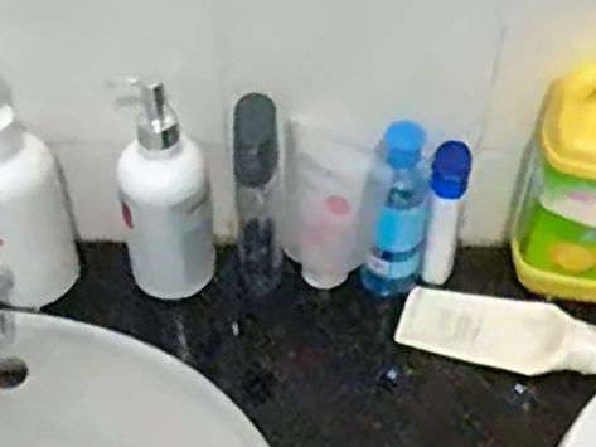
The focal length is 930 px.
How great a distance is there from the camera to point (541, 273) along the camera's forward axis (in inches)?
29.56

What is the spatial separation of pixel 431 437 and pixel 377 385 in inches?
2.33

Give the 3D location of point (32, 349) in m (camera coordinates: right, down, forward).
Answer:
(-0.196, 0.093, 0.696)

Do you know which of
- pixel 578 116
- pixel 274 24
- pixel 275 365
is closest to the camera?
pixel 578 116

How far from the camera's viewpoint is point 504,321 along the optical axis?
0.730 meters

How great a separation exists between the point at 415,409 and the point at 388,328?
6.9cm

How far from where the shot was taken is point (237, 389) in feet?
2.550

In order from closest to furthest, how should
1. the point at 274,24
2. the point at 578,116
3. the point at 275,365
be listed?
the point at 578,116 → the point at 274,24 → the point at 275,365

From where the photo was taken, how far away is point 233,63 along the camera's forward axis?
0.723 metres

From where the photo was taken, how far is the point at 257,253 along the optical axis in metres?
0.767

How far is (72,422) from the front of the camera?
68.9 centimetres

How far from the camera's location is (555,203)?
26.73 inches

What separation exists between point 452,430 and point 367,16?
324 mm

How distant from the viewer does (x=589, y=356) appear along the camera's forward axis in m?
0.698

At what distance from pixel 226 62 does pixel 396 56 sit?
139 millimetres

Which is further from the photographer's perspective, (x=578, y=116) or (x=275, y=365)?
(x=275, y=365)

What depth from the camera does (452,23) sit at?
64.1 cm

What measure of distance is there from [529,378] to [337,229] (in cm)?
18.8

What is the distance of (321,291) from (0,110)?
29.2 cm

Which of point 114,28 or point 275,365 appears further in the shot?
point 275,365

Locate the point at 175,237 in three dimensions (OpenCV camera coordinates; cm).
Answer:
(-9.3, 1.0, 71.3)

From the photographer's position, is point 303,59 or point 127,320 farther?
point 127,320

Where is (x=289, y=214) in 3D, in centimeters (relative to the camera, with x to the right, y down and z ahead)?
(-0.7, -0.7, 74.1)
